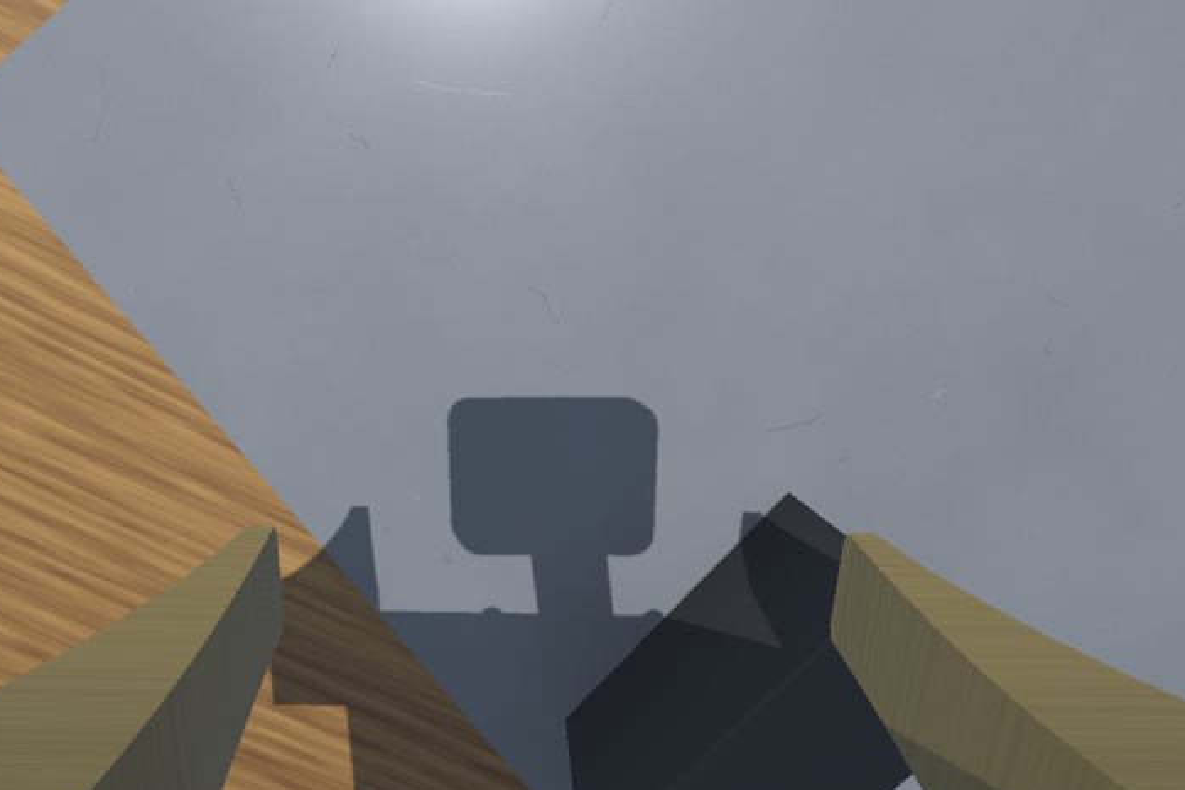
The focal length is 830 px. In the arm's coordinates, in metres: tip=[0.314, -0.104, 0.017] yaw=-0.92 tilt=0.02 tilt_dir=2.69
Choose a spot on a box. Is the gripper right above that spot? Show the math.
Box: pixel (740, 692)
Spot straight below the gripper: (538, 415)
Offset right in the picture ≈ 0.039 m
Offset up in the picture ≈ -0.042 m
Picture right, in the arm's axes = (cos(yaw), sin(yaw)) = (cos(-0.92), sin(-0.92)) = (0.606, -0.796)
Picture up, in the arm's axes = (-sin(yaw), cos(yaw)) = (0.796, 0.606)
Move = offset right × picture right + offset up × picture up = 0.039 × (0.606, -0.796) + (-0.042) × (0.796, 0.606) = (-0.010, -0.056) m
Target = tip + move = (0.314, -0.104) + (-0.010, -0.056) = (0.304, -0.160) m
Length of the move = √((-0.010)² + (-0.056)²) = 0.057 m
Lined up (within 0.02 m)? 0.057 ≥ 0.02, so no
